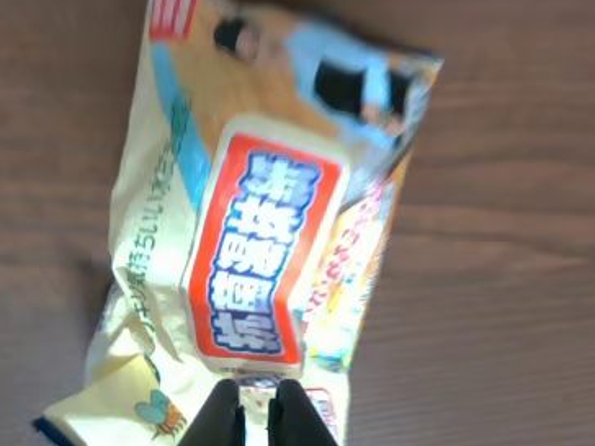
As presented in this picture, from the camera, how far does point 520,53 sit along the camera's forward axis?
252mm

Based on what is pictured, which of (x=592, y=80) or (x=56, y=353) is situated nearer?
(x=56, y=353)

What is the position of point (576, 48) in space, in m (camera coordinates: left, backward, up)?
(-0.129, -0.258, 0.082)

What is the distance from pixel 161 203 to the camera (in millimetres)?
180

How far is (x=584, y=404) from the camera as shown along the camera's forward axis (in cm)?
26.2

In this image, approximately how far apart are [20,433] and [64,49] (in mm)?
162

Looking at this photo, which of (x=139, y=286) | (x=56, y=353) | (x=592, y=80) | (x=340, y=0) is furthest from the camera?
(x=592, y=80)

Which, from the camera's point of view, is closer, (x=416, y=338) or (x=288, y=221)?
(x=288, y=221)

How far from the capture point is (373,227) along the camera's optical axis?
20.0cm

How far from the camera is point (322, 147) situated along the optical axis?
18.5 centimetres

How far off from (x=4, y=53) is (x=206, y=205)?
113 millimetres

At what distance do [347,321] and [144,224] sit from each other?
84mm

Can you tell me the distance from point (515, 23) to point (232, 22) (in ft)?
0.468

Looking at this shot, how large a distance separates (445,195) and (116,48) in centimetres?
15.7

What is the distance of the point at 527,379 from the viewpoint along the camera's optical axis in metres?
0.255

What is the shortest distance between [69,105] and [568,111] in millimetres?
225

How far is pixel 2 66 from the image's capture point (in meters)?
0.208

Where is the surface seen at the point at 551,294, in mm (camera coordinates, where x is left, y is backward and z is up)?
(-117, -257, -33)

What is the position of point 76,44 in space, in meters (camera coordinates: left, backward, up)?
(0.093, -0.214, 0.075)

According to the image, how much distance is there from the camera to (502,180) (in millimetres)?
251

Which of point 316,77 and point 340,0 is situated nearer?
point 316,77

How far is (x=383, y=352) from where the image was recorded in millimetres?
242

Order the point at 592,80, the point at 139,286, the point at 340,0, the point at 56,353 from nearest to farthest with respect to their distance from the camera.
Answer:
1. the point at 139,286
2. the point at 56,353
3. the point at 340,0
4. the point at 592,80
